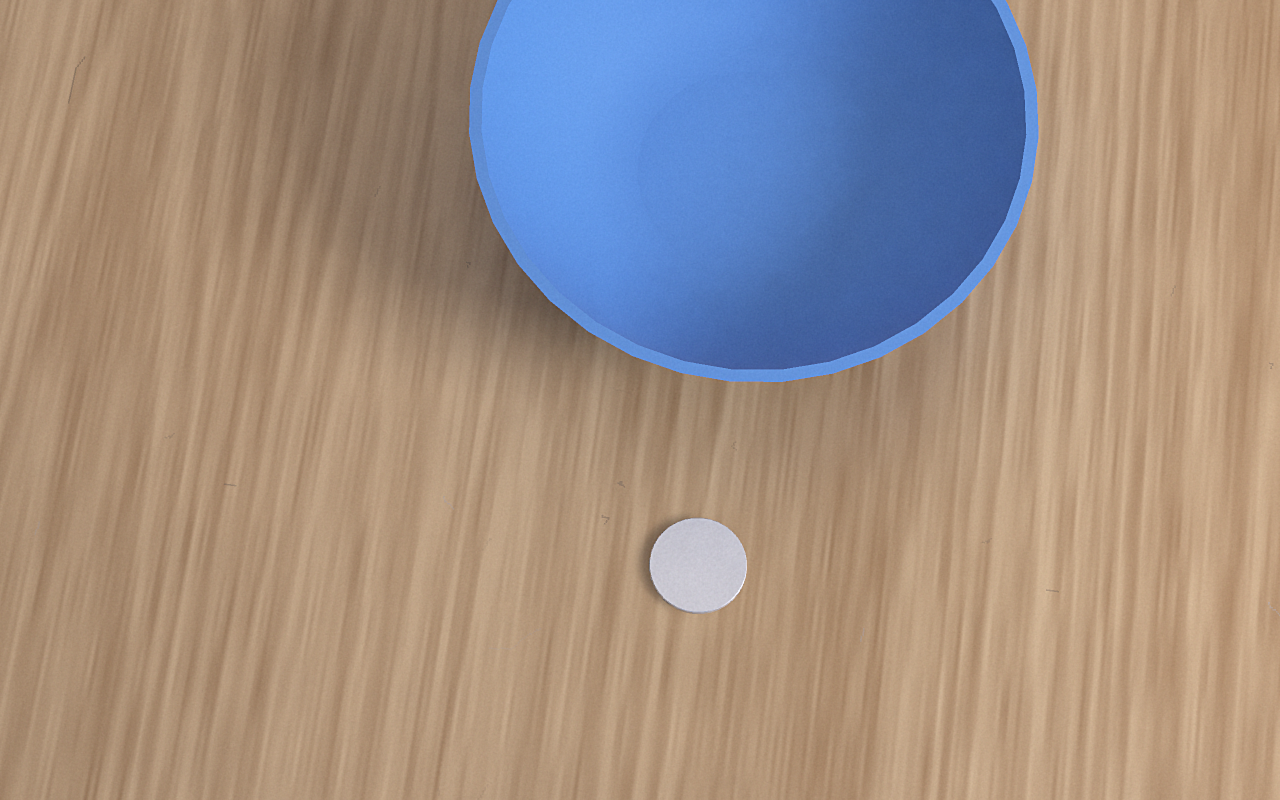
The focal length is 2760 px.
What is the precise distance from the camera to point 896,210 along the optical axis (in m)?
0.697

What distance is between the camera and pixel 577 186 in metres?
0.695

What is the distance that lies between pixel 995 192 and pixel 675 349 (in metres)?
0.087

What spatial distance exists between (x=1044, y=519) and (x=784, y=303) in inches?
3.29

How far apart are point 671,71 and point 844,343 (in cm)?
9.3

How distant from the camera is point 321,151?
0.707 meters

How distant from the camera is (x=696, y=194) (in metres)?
0.700

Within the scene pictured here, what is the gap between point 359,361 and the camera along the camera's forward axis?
0.690 metres

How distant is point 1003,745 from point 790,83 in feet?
0.582

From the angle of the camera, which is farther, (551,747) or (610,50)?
(610,50)

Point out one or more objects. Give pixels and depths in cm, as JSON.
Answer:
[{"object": "bowl", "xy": [754, 170], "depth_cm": 70.2}]

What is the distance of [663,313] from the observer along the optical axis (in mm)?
682

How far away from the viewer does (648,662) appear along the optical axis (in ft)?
2.190

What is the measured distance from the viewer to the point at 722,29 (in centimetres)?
71.2

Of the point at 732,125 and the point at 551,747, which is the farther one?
the point at 732,125

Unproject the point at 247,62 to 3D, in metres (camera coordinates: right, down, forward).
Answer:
(-0.101, -0.087, 0.715)

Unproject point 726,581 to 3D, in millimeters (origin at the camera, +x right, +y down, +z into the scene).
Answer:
(21, 44, 672)
